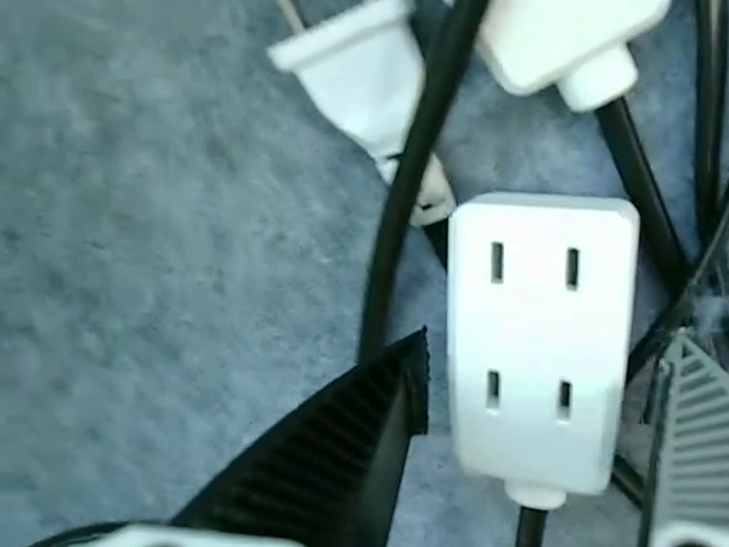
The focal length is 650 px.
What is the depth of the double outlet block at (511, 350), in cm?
11.2
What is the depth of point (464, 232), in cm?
10.8
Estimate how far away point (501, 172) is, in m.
0.119
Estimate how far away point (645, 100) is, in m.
0.112
